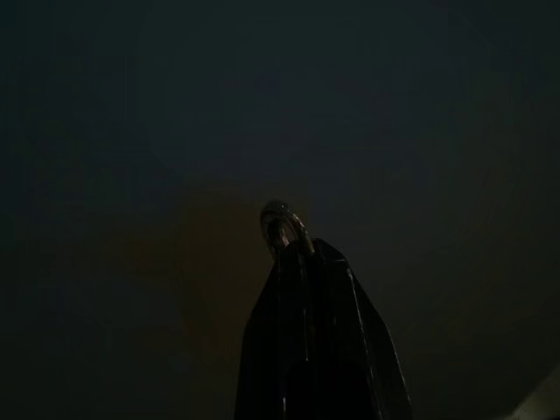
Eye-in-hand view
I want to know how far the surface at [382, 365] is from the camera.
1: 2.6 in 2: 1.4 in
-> 1
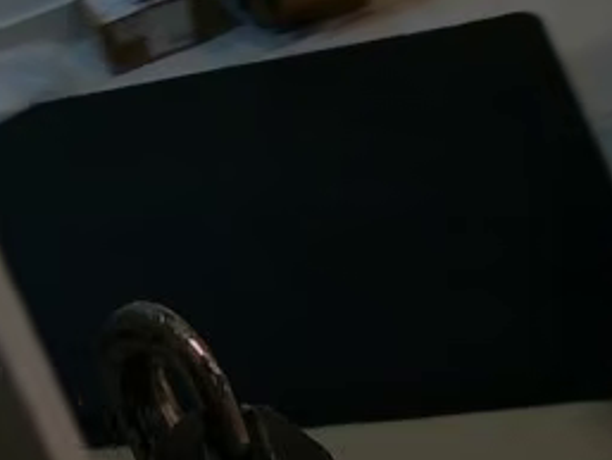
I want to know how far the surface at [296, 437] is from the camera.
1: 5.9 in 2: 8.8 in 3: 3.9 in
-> 3
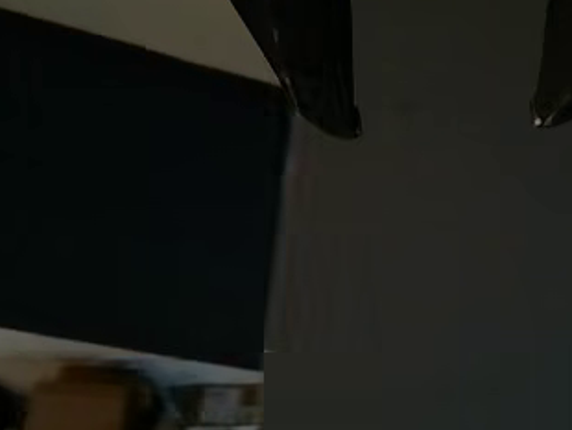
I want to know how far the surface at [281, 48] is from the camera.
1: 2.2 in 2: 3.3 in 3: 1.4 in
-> 2
